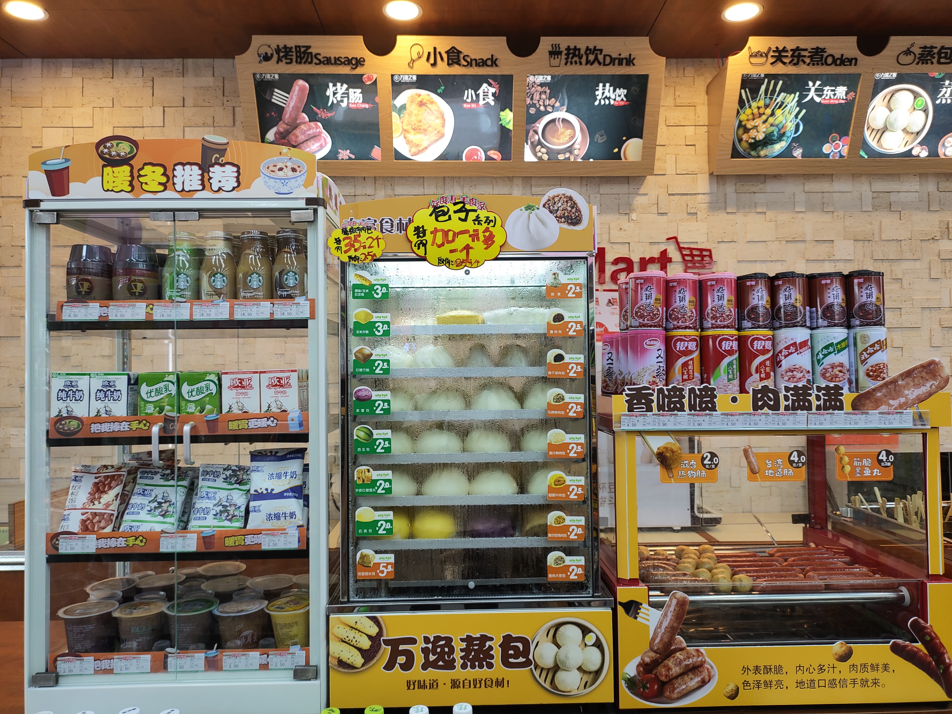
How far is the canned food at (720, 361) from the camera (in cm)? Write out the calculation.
Edges: (719, 329), (721, 393)
Actual size ≈ 12.1 cm
Size in the image = sqrt((721 - 719)^2 + (393 - 329)^2) = 64 px
Focal length ≈ 690 px
Depth = focal length * actual size / size in the image = 690 * 12.1 / 64 = 130.5 cm
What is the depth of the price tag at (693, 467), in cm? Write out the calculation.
Edges: (659, 467), (718, 464)
Actual size ≈ 9.9 cm
Size in the image = sqrt((718 - 659)^2 + (467 - 464)^2) = 59 px
Depth = focal length * actual size / size in the image = 690 * 9.9 / 59 = 115.8 cm
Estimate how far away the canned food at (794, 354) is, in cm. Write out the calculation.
Edges: (791, 328), (793, 384)
Actual size ≈ 10.6 cm
Size in the image = sqrt((793 - 791)^2 + (384 - 328)^2) = 56 px
Depth = focal length * actual size / size in the image = 690 * 10.6 / 56 = 130.6 cm
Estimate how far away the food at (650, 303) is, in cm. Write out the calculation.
Edges: (647, 271), (647, 328)
Actual size ≈ 10.5 cm
Size in the image = 328 - 271 = 57 px
Depth = focal length * actual size / size in the image = 690 * 10.5 / 57 = 127.1 cm
